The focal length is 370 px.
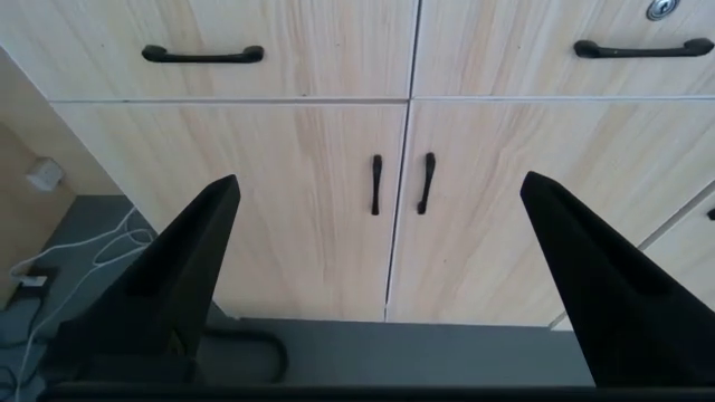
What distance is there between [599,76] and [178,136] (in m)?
0.501

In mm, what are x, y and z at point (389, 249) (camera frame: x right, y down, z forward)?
(67, 99, 749)

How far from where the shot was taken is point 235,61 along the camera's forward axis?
0.355 meters

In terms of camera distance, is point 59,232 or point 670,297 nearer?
point 670,297

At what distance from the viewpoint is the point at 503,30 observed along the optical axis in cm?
34.6

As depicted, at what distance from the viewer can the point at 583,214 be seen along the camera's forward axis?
0.101 meters

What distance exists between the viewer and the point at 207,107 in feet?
1.389

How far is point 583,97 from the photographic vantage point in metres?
0.417

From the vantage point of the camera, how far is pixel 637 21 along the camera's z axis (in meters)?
0.342

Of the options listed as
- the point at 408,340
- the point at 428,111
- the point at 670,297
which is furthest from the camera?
the point at 408,340

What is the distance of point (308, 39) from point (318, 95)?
7.0 cm

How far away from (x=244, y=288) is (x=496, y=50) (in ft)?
2.614

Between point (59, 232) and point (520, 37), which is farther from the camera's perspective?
point (59, 232)

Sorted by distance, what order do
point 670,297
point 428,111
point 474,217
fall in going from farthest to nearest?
point 474,217 → point 428,111 → point 670,297

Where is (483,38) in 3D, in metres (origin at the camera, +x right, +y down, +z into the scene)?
(0.123, -0.158, 0.352)

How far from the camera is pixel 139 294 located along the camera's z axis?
7.6 cm

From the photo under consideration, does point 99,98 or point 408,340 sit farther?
point 408,340

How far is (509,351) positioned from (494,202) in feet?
2.086

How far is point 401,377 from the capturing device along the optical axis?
1006 mm

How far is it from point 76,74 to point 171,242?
16.47 inches

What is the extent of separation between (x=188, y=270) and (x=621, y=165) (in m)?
0.624

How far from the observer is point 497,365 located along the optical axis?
1.017m

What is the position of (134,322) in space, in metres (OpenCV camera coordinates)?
(-0.041, 0.023, 0.068)
